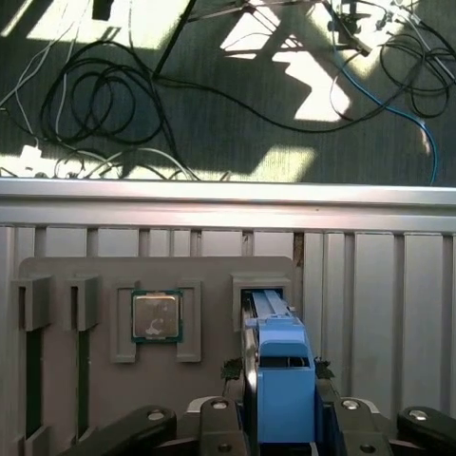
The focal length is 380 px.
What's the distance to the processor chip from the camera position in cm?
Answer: 26.7 cm
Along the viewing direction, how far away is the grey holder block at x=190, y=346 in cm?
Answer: 27.1 cm
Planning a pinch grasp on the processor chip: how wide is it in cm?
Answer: 3.4 cm
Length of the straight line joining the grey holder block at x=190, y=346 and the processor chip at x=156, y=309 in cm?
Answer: 3.7 cm
